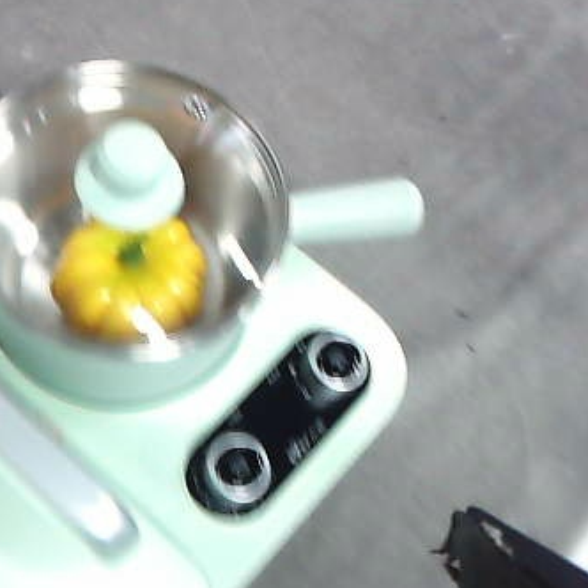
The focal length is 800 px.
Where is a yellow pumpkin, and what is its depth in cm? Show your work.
Position in the image: (117, 280)
Edges: (51, 283), (204, 277)
Apparent size = sqrt((204 - 51)**2 + (283 - 277)**2) = 153 px
True size ~ 7.7 cm
Distance = focal length * true size / apparent size = 800 * 7.7 / 153 = 40.3 cm
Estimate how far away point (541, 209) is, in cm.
58.2
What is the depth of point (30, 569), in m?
0.37
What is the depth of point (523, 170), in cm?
59.3
